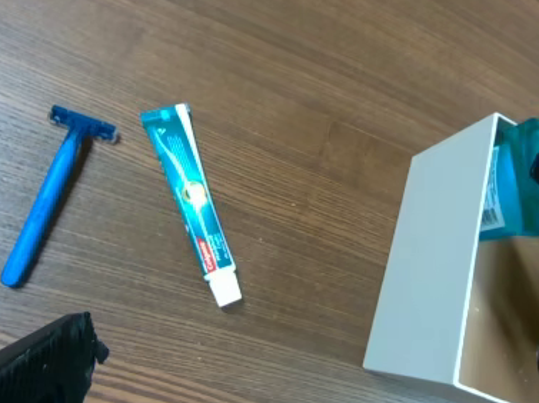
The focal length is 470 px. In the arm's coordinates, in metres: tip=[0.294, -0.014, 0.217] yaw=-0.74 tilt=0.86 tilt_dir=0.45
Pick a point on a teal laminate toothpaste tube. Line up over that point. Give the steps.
Teal laminate toothpaste tube: pixel (167, 122)
Where the gripper would land: (173, 332)
Offset right in the picture ≈ -0.020 m
Offset up in the picture ≈ 0.139 m
Picture right, in the arm's axes = (cos(yaw), sin(yaw)) = (cos(-0.74), sin(-0.74)) = (0.738, -0.674)
Picture up, in the arm's axes = (-sin(yaw), cos(yaw)) = (0.674, 0.738)
Move = offset right × picture right + offset up × picture up = -0.020 × (0.738, -0.674) + 0.139 × (0.674, 0.738) = (0.079, 0.116) m
Goal = tip + move = (0.294, -0.014) + (0.079, 0.116) = (0.373, 0.102) m
Length of the move = √(0.079² + 0.116²) = 0.140 m
Lined up already (within 0.02 m)? 0.140 ≥ 0.02, so no
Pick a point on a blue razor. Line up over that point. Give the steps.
Blue razor: pixel (85, 127)
Where the gripper would land: (173, 332)
Offset right in the picture ≈ -0.070 m
Offset up in the picture ≈ 0.124 m
Picture right, in the arm's axes = (cos(yaw), sin(yaw)) = (cos(-0.74), sin(-0.74)) = (0.738, -0.674)
Picture up, in the arm's axes = (-sin(yaw), cos(yaw)) = (0.674, 0.738)
Move = offset right × picture right + offset up × picture up = -0.070 × (0.738, -0.674) + 0.124 × (0.674, 0.738) = (0.032, 0.139) m
Goal = tip + move = (0.294, -0.014) + (0.032, 0.139) = (0.326, 0.125) m
Length of the move = √(0.032² + 0.139²) = 0.143 m
Lined up already (within 0.02 m)? 0.143 ≥ 0.02, so no
